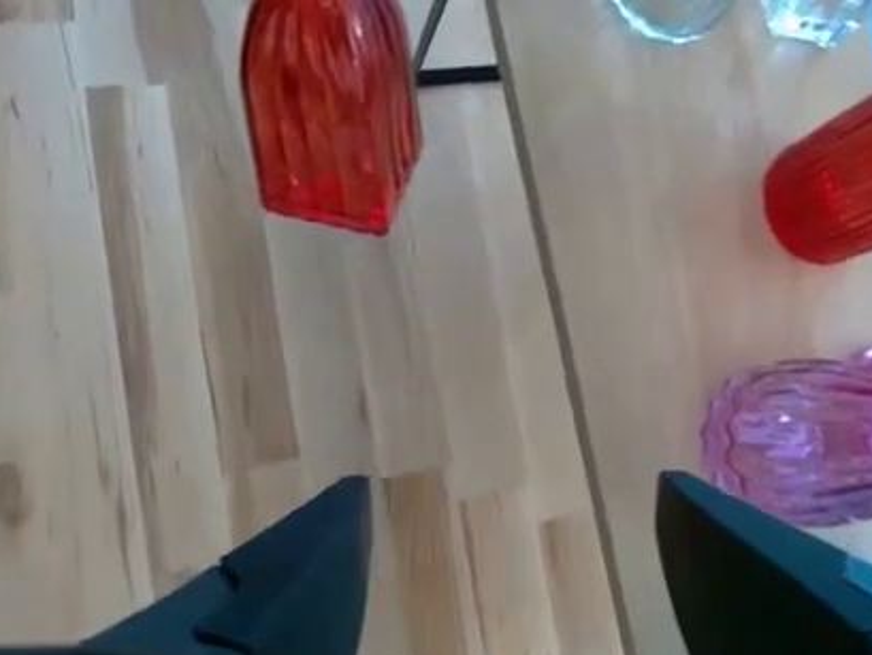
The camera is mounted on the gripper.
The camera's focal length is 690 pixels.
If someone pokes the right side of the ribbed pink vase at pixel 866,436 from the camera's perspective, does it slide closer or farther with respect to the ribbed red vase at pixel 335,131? closer
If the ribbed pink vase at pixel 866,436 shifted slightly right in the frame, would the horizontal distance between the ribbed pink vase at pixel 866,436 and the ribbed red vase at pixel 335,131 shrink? no
